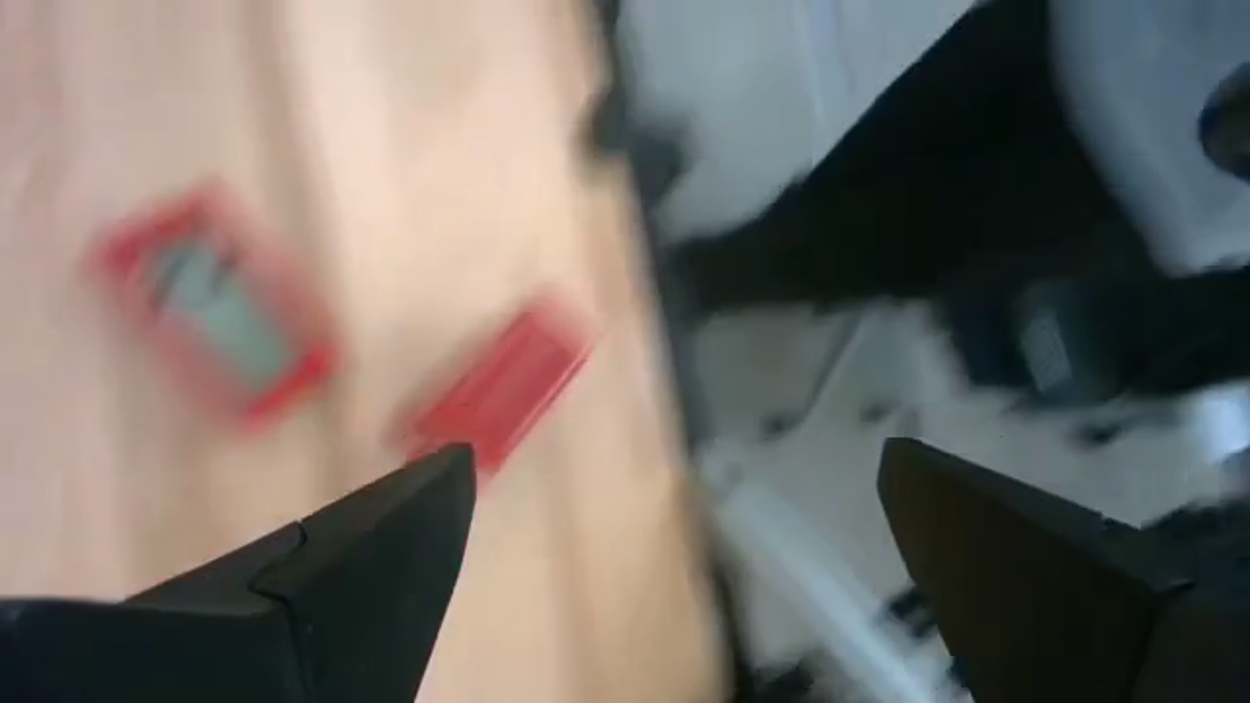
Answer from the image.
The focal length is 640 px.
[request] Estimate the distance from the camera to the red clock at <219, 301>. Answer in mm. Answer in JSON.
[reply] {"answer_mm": 180}
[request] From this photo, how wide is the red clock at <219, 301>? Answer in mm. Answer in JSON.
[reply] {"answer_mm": 43}
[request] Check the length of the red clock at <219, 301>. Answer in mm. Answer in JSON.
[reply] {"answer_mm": 64}
